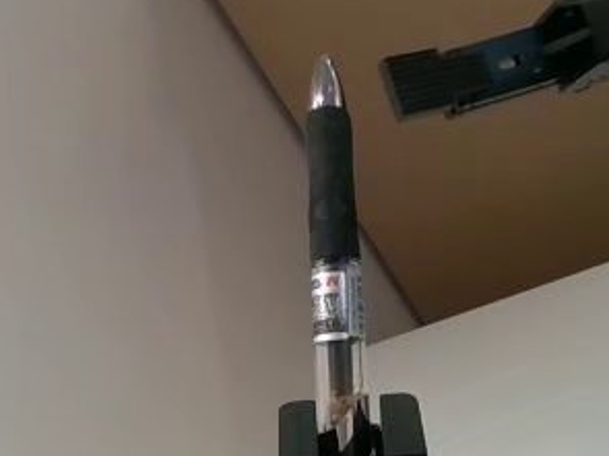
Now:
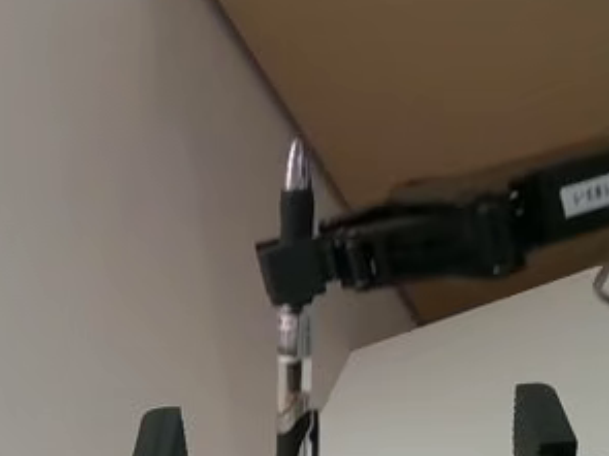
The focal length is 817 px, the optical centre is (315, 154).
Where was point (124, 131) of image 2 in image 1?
[125, 131]
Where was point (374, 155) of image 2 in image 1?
[376, 155]
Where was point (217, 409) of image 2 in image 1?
[219, 410]
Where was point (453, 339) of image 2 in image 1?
[455, 339]
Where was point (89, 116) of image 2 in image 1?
[90, 117]
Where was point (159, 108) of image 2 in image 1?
[160, 108]
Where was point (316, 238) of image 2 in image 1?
moved
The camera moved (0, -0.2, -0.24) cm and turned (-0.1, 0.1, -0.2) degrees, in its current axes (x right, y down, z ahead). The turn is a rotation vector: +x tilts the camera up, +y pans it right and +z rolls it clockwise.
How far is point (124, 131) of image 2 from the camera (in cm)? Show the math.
Same point in image 1: (125, 131)
Lens distortion: small
Corrected for the turn = (125, 131) rotated by (0.1, -0.1, 0.2) degrees = (124, 129)
Shift in y = 129 - 131 = -2 px, too small to triangulate
Depth ~ 73.1 cm
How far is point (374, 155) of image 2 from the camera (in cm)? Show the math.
Same point in image 1: (376, 155)
Lens distortion: small
Corrected for the turn = (376, 155) rotated by (0.1, -0.1, 0.2) degrees = (375, 154)
Shift in x = 375 - 374 = 1 px, too small to triangulate
Depth ~ 89.6 cm
